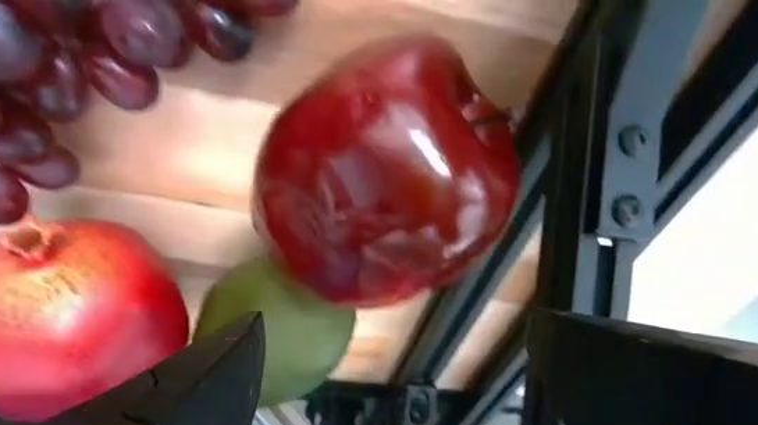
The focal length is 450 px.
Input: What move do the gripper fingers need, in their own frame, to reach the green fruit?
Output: 3.8 cm left, then 3.6 cm down, then 5.7 cm forward
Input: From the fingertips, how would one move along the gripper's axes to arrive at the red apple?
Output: 0.3 cm left, then 3.2 cm up, then 2.6 cm forward
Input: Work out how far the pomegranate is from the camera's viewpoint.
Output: Approx. 15.1 cm
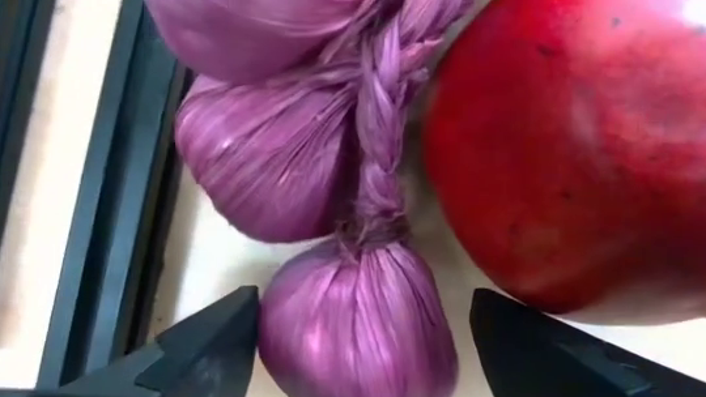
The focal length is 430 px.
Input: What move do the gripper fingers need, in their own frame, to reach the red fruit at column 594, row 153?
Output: 3.0 cm right, then 4.5 cm up, then 3.2 cm back
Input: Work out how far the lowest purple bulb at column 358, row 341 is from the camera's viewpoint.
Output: Approx. 8.6 cm
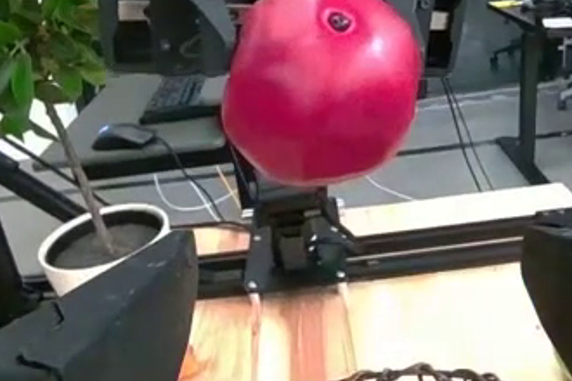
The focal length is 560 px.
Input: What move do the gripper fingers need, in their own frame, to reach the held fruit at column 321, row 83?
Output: 0.7 cm left, then 1.3 cm up, then 8.6 cm forward
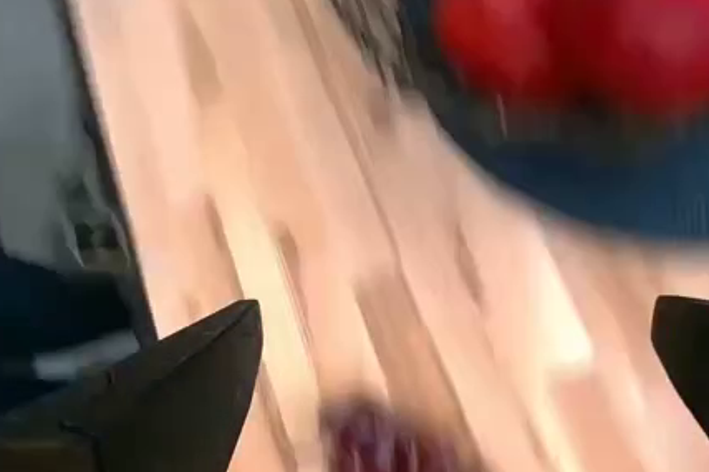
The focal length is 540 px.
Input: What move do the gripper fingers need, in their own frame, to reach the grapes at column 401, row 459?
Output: 1.6 cm left, then 19.1 cm down, then 16.1 cm forward
